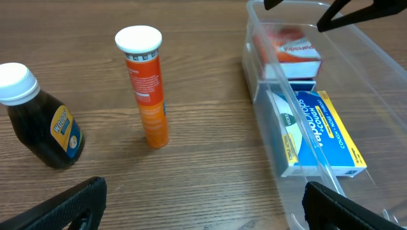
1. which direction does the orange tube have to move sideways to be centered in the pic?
right
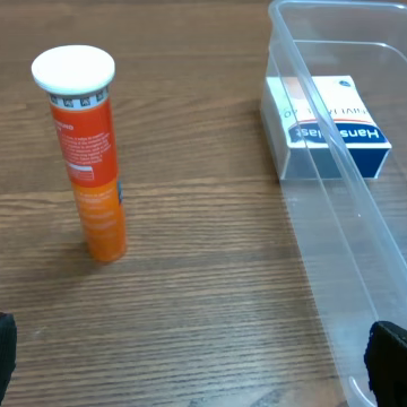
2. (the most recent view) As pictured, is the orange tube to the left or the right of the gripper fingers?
left
